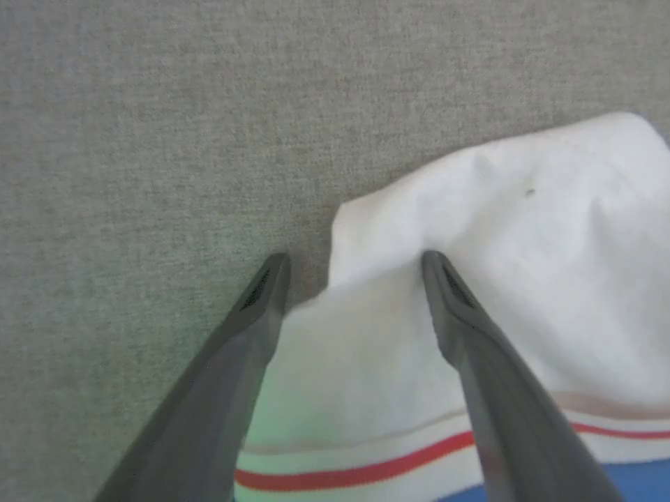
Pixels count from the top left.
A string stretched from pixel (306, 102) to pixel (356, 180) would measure 31 mm.
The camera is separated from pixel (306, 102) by 110 mm.
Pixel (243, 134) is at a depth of 110 mm.
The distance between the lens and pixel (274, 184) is 113 mm.
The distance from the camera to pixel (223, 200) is 112 mm.
